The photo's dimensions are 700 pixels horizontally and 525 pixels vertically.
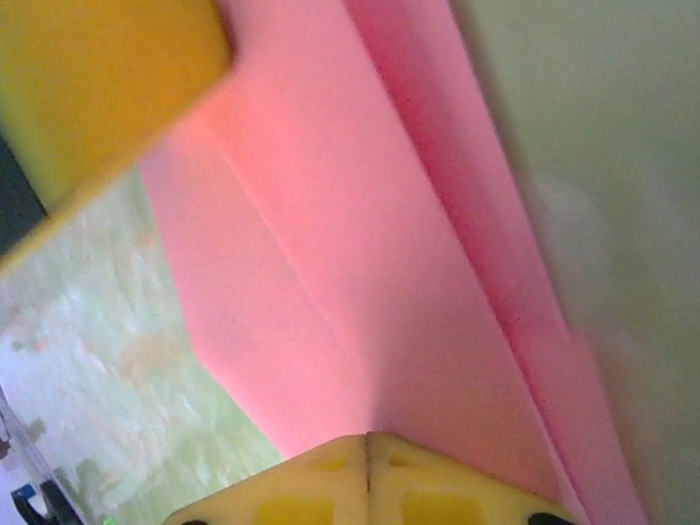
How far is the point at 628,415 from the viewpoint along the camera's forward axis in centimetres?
5.8

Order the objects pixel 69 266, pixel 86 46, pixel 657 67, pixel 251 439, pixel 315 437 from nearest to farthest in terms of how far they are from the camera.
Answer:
1. pixel 657 67
2. pixel 86 46
3. pixel 315 437
4. pixel 251 439
5. pixel 69 266

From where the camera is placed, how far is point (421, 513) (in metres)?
0.072

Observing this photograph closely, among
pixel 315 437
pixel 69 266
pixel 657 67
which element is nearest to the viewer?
pixel 657 67

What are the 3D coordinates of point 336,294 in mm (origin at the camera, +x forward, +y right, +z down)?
(89, -2, 5)

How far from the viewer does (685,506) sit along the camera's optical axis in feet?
0.185

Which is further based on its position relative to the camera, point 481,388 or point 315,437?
point 315,437

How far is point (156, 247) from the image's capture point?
0.458ft

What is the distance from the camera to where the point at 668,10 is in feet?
0.144

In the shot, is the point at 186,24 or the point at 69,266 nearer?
the point at 186,24

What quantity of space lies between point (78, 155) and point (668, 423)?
7.8cm

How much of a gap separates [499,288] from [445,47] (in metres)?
0.030

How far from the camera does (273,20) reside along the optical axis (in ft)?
0.261

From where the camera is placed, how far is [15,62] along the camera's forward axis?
6.3cm

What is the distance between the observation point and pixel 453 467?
76mm

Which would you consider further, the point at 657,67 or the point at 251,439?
the point at 251,439

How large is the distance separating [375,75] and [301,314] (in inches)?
1.88

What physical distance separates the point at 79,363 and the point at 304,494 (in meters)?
0.214

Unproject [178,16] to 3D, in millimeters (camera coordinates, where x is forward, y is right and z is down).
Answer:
(79, -26, -37)

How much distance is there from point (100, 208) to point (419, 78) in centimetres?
13.1

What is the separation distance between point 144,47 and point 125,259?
3.84 inches

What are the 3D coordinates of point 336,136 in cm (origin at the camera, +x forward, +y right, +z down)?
(7.8, -0.2, -1.9)

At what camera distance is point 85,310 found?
211 mm
